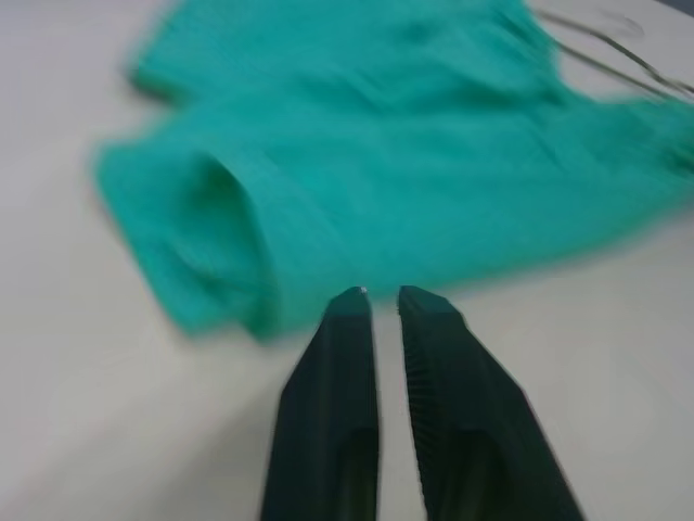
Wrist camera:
Of point (357, 382) and point (169, 234), is the latter farther from the camera? Write 1 for yes and 0 for no.
1

What's the distance to point (233, 290) from the camera position?
About 16.8 cm.

How much distance separates the camera from point (567, 177)?
About 27.0 cm.

What's the distance from my viewpoint to point (543, 119)?
About 30.3 cm.

Checking: how far is point (406, 326) from my camera right now?
About 8.6 cm.

